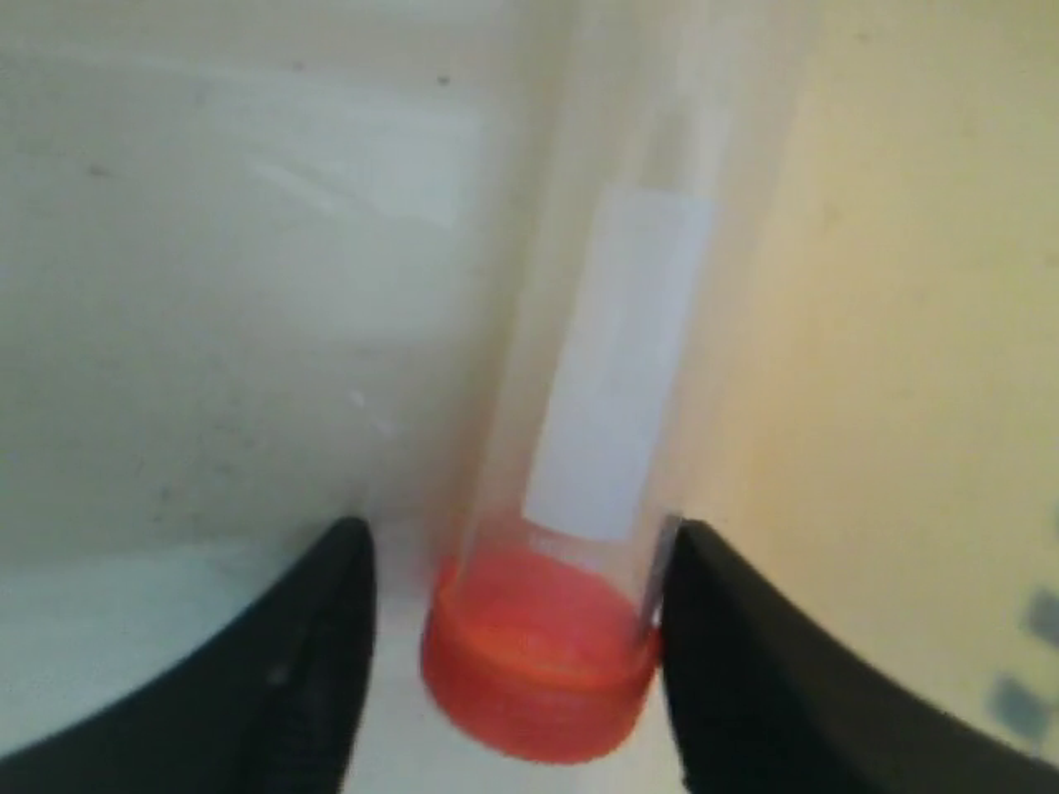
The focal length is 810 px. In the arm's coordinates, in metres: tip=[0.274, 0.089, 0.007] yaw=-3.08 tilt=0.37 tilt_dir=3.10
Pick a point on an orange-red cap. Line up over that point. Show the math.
Orange-red cap: pixel (538, 679)
Where the gripper would land: (523, 579)
Error right in the picture ≈ -0.007 m
Error up in the picture ≈ 0.001 m
Picture right, in the arm's axes = (cos(yaw), sin(yaw)) = (cos(-3.08), sin(-3.08)) = (-0.998, -0.062)
Picture up, in the arm's axes = (-sin(yaw), cos(yaw)) = (0.062, -0.998)
Move = error right · picture right + error up · picture up = -0.007 · (-0.998, -0.062) + 0.001 · (0.062, -0.998) = (0.007, -0.001) m
New position = tip + move = (0.274, 0.089) + (0.007, -0.001) = (0.281, 0.088) m
Length of the move = √(0.007² + (-0.001)²) = 0.007 m
Already lined up (within 0.02 m)? 0.007 < 0.02, so yes
